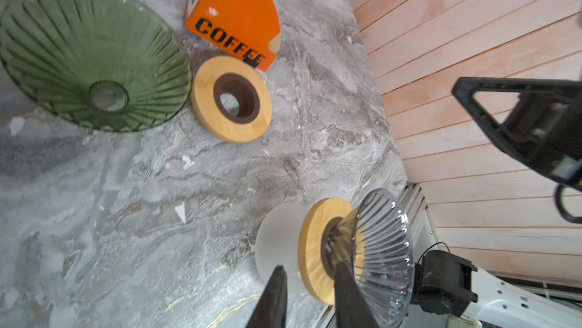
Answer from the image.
(1) Could you tell me the side and height adjustment to line the gripper up with the orange filter box located at x=231, y=10? Answer in a sentence.
Solution: Move 8.3 centimetres to the left and 10.2 centimetres up.
(2) What is the projected distance from the fingertips to the orange filter box located at x=231, y=10 along the approach direction? Tell me briefly.
Solution: Something like 22.2 centimetres.
